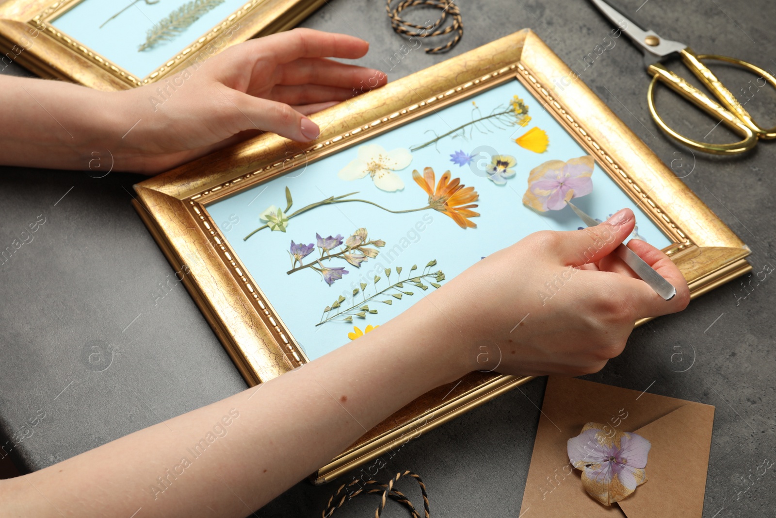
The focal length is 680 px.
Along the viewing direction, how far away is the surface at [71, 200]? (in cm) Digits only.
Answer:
33.4
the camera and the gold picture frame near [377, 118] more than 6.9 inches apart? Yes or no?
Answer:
yes
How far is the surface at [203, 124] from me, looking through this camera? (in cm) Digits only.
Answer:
31.6
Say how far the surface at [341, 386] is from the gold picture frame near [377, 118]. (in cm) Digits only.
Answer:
14.3
